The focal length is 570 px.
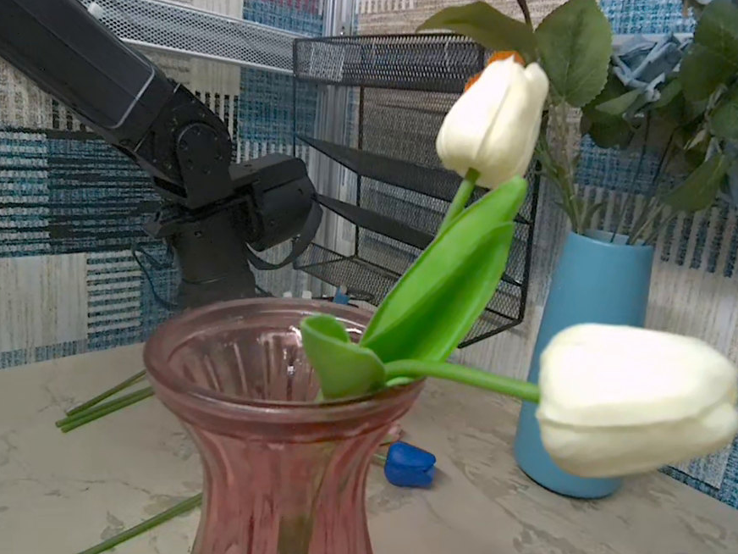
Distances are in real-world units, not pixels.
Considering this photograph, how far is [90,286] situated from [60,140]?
0.588ft

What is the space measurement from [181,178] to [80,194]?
15.17 inches

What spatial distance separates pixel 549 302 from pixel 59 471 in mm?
441

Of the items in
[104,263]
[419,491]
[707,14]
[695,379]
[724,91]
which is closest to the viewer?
[695,379]

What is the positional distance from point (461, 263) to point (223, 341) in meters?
0.096

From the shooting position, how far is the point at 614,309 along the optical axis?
0.469 metres

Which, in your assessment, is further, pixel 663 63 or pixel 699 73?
pixel 663 63

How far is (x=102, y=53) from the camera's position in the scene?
37.8 centimetres

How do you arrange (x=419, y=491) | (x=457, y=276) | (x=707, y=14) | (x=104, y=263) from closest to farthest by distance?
(x=457, y=276) < (x=707, y=14) < (x=419, y=491) < (x=104, y=263)

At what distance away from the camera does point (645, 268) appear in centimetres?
46.9

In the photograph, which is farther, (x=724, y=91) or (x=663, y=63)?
(x=663, y=63)

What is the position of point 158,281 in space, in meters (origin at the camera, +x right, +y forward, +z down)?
(-0.299, 0.824, 0.006)

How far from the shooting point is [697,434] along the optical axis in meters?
0.113

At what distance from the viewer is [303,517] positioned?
0.186m

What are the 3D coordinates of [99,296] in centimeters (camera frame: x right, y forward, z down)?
(-36.0, 77.5, 2.5)

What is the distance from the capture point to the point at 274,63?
0.826 metres

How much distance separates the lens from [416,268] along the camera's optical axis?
7.24 inches

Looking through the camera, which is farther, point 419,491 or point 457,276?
point 419,491

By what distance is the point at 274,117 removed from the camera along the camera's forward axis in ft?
2.863

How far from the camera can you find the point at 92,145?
28.58 inches

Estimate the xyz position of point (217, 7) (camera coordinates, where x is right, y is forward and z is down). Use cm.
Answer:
(-20.7, 78.7, -34.8)

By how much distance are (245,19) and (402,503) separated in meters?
0.654

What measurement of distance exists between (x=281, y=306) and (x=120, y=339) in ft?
2.155
